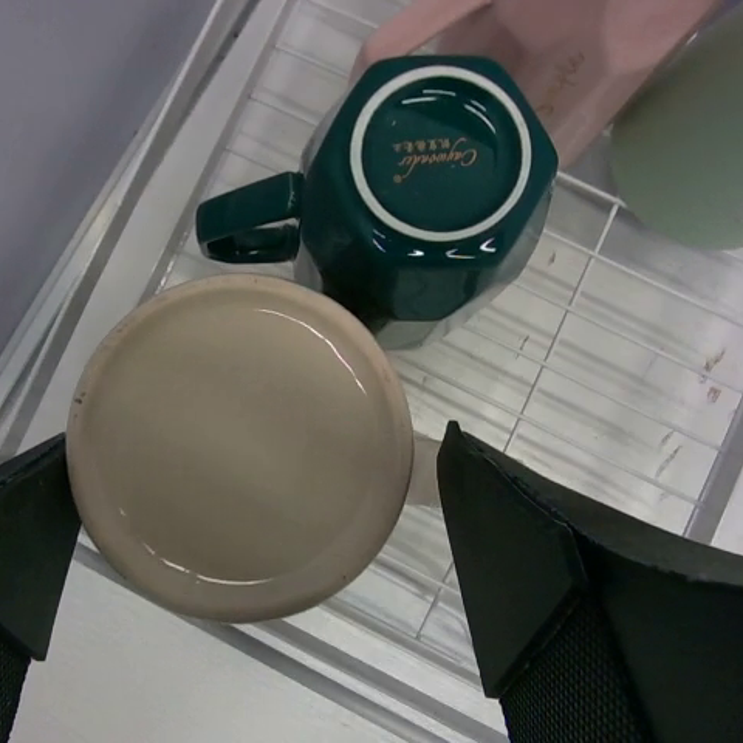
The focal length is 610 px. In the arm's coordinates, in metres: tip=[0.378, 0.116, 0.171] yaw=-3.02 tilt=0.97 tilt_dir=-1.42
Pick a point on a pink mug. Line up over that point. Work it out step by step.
Pink mug: pixel (579, 54)
Spot straight below the gripper: (258, 475)
Gap right in the picture ≈ 0.095 m
Gap up in the picture ≈ 0.123 m
Picture right, in the arm's axes = (cos(yaw), sin(yaw)) = (cos(-3.02), sin(-3.02)) = (-0.993, -0.121)
Picture up, in the arm's axes = (-sin(yaw), cos(yaw)) = (0.121, -0.993)
Move = gap right * picture right + gap up * picture up = 0.095 * (-0.993, -0.121) + 0.123 * (0.121, -0.993) = (-0.079, -0.134) m
New position = tip + move = (0.378, 0.116) + (-0.079, -0.134) = (0.299, -0.018) m
Length of the move = sqrt((-0.079)^2 + (-0.134)^2) = 0.156 m
Already lined up (within 0.02 m)? 0.156 >= 0.02, so no
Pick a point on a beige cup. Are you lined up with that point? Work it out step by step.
Beige cup: pixel (242, 426)
Spot straight below the gripper: (258, 475)
Gap right in the picture ≈ -0.001 m
Gap up in the picture ≈ 0.011 m
Picture right, in the arm's axes = (cos(yaw), sin(yaw)) = (cos(-3.02), sin(-3.02)) = (-0.993, -0.121)
Picture up, in the arm's axes = (-sin(yaw), cos(yaw)) = (0.121, -0.993)
Move = gap right * picture right + gap up * picture up = -0.001 * (-0.993, -0.121) + 0.011 * (0.121, -0.993) = (0.002, -0.011) m
New position = tip + move = (0.378, 0.116) + (0.002, -0.011) = (0.380, 0.105) m
Length of the move = sqrt(0.002^2 + (-0.011)^2) = 0.011 m
Lined up (within 0.02 m)? 0.011 < 0.02, so yes
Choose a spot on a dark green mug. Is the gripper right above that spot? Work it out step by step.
Dark green mug: pixel (417, 202)
Spot straight below the gripper: (258, 475)
Gap right in the picture ≈ 0.041 m
Gap up in the picture ≈ 0.069 m
Picture right, in the arm's axes = (cos(yaw), sin(yaw)) = (cos(-3.02), sin(-3.02)) = (-0.993, -0.121)
Picture up, in the arm's axes = (-sin(yaw), cos(yaw)) = (0.121, -0.993)
Move = gap right * picture right + gap up * picture up = 0.041 * (-0.993, -0.121) + 0.069 * (0.121, -0.993) = (-0.032, -0.073) m
New position = tip + move = (0.378, 0.116) + (-0.032, -0.073) = (0.346, 0.043) m
Length of the move = sqrt((-0.032)^2 + (-0.073)^2) = 0.080 m
Lined up (within 0.02 m)? 0.080 >= 0.02, so no
